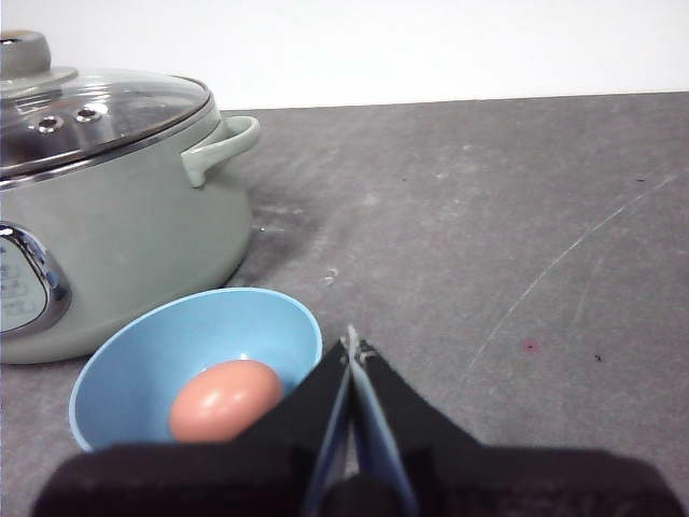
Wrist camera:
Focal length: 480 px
the dark grey desk at x=517, y=215 distance to camera ... 43.0 centimeters.
the plate at x=129, y=350 distance to camera ... 26.6 centimeters.
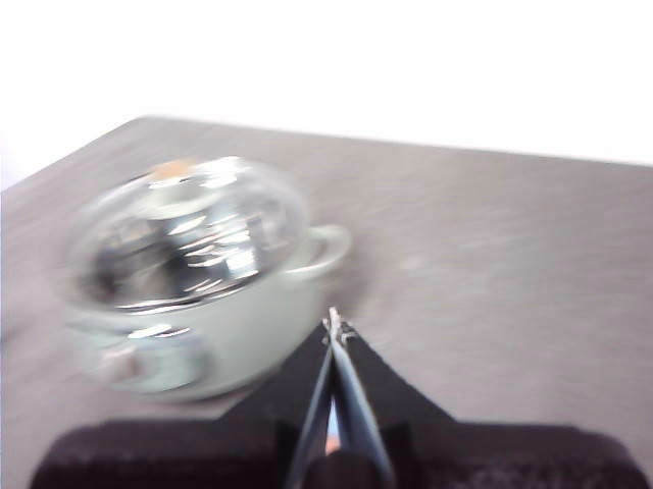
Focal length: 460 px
the spot at x=410, y=182 distance to camera ... 73.6 centimeters.
the steamer at x=195, y=295 distance to camera ... 36.8 centimeters.
